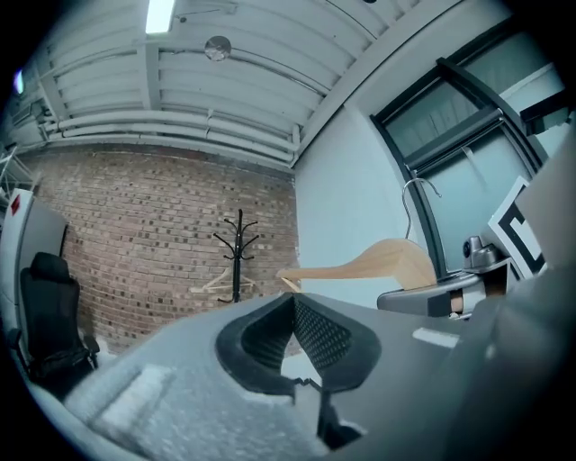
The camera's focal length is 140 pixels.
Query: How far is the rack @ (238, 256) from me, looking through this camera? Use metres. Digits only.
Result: 0.957
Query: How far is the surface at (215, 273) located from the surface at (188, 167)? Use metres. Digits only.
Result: 1.090
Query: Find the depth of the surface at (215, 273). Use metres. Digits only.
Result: 1.023
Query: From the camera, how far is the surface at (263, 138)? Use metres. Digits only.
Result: 1.157
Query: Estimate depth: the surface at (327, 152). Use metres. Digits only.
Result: 1.234
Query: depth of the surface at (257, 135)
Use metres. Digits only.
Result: 1.128
